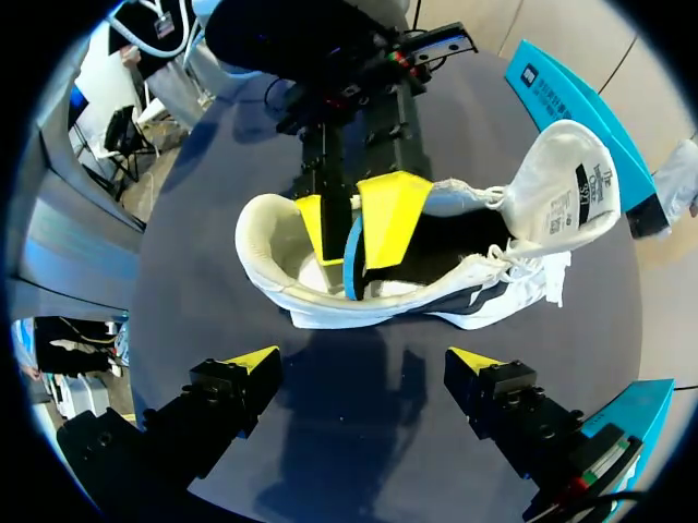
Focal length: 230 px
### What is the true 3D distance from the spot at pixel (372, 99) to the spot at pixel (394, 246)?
7.2cm

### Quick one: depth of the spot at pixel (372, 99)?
8.8cm

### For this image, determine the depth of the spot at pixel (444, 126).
26.7cm

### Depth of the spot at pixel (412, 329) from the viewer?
19.8cm

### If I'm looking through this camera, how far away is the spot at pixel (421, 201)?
8.8cm

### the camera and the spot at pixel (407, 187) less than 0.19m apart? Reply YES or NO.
YES

